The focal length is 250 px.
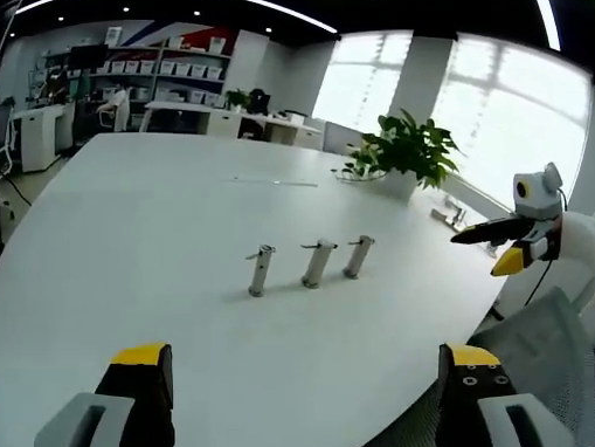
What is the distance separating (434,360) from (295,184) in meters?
0.570

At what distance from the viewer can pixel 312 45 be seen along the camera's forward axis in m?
4.075

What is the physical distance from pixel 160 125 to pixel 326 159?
3.419 metres

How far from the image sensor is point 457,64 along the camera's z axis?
1.939 metres

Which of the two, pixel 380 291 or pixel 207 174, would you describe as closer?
pixel 380 291

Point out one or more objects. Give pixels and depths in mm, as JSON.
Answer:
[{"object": "green leafy potted plant", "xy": [408, 149], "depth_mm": 860}, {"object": "large white rounded table", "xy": [145, 247], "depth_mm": 288}]

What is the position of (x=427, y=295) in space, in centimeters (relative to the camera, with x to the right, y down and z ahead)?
(22.4, 12.1, 37.1)

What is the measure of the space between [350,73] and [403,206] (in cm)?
349.6

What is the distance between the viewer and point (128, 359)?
72mm

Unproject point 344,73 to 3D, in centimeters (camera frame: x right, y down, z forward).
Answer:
(75.5, -250.0, 350.2)

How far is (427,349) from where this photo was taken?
257 millimetres

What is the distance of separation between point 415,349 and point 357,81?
3929mm

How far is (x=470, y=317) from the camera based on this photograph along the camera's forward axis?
340mm

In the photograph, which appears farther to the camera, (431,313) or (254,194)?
(254,194)

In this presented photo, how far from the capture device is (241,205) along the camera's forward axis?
481mm

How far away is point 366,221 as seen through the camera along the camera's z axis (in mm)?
595

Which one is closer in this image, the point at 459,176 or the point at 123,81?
the point at 459,176

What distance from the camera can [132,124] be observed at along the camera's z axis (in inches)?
147.09
